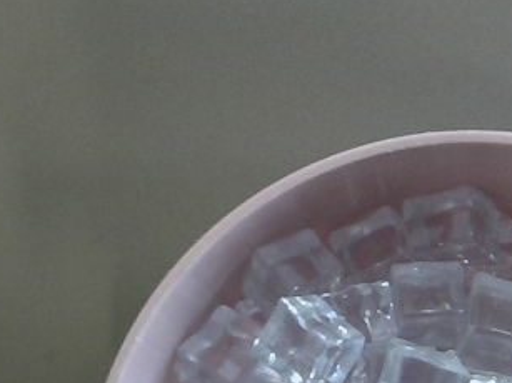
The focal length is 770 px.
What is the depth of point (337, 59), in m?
0.303
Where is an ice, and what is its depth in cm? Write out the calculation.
Pixel: (427, 287)
Endpoints: (428, 262), (428, 345)
Apparent span = 345 − 262 = 83 px
Physical span ≈ 2.6 cm
Depth = focal length × physical span ÷ apparent span = 770 × 2.6 ÷ 83 = 24.1 cm
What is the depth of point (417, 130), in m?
0.300
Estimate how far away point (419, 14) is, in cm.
30.3
